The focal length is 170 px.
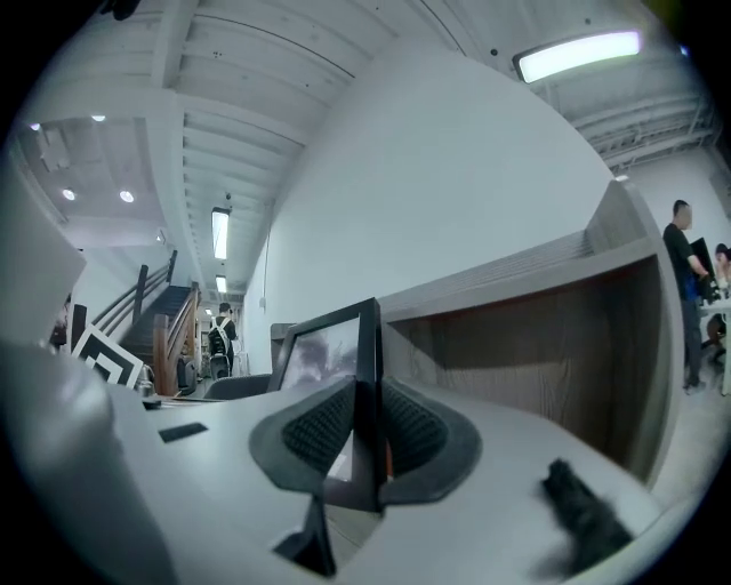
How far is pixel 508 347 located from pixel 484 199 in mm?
227

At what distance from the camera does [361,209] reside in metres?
0.461

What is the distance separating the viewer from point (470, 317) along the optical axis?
0.237m

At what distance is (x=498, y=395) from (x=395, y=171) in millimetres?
502

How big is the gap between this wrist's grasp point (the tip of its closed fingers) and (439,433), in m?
0.062

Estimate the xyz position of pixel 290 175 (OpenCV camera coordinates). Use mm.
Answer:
(-760, -1098, 1329)

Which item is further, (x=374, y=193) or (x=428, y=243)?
(x=374, y=193)

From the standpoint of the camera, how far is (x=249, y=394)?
0.574 metres

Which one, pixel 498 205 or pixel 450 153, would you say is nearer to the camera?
pixel 498 205

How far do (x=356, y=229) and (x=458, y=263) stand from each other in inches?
12.16

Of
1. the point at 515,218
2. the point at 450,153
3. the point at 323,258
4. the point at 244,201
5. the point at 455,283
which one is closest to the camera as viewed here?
the point at 455,283

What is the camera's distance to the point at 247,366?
259.4 cm

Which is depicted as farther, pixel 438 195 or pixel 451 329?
pixel 438 195

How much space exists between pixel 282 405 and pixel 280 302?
3.614 feet

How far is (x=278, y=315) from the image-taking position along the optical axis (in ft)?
3.412

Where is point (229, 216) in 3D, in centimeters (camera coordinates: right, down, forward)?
(-151.2, -80.8, 141.4)

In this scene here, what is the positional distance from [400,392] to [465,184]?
0.328 meters

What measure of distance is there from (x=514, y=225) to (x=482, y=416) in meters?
0.257

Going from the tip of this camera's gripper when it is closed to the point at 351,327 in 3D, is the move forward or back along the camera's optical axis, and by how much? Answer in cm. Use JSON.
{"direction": "forward", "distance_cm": 3.2}

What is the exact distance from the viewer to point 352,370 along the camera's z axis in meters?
0.120

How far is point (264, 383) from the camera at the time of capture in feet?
2.076

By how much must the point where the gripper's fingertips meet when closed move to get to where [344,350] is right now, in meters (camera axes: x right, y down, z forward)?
(-0.015, -0.007, 0.025)

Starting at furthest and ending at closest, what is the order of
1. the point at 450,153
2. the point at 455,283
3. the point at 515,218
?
the point at 450,153 → the point at 515,218 → the point at 455,283

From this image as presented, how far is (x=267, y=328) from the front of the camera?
129.9 centimetres

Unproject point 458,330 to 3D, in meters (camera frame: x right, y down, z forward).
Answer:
(0.135, 0.059, 0.248)

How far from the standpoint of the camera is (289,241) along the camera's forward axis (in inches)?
38.75

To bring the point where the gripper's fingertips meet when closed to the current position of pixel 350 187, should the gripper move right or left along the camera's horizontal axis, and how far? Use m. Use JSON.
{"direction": "left", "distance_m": 0.067}
